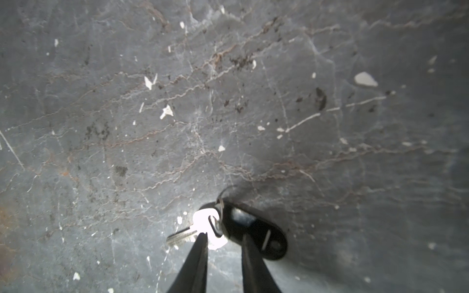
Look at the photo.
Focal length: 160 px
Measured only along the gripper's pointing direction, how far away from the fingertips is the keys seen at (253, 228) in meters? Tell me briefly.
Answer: Close to 0.006 m.
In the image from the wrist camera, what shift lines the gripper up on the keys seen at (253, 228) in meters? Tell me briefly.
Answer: You'd go 0.019 m right and 0.001 m up.
